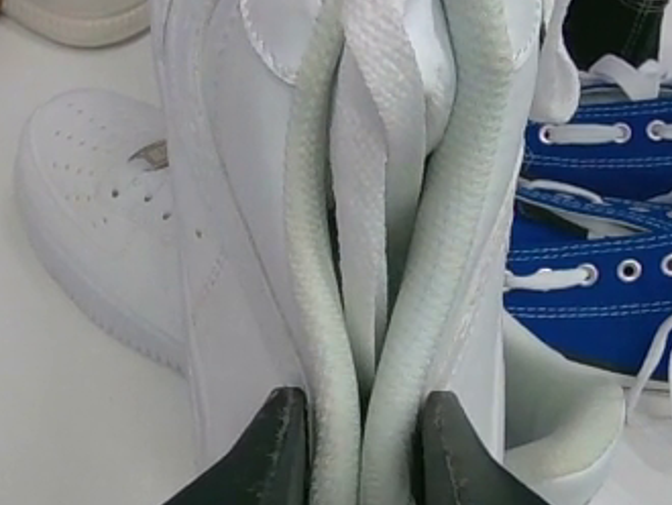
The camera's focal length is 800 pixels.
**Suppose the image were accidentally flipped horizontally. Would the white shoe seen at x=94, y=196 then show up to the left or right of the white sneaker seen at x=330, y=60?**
right

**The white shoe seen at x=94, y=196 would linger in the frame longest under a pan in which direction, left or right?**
left

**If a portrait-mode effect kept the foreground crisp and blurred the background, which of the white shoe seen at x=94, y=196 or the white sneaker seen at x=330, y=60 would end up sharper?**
the white sneaker

